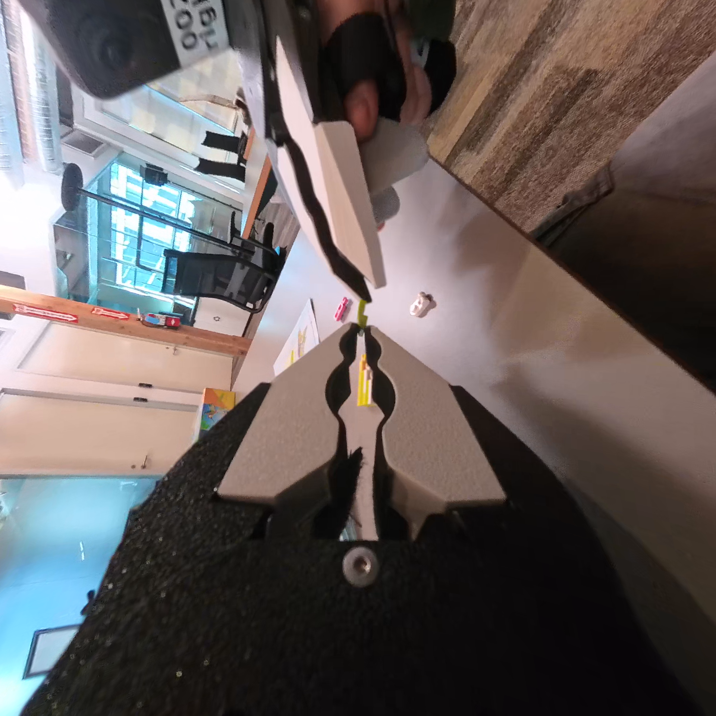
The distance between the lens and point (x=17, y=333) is 12.3 ft.
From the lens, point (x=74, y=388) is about 12.0 ft away.
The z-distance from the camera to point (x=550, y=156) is 2.9 ft.
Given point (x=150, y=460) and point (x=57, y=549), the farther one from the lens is point (x=150, y=460).
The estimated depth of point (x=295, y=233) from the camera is 10.9 ft.
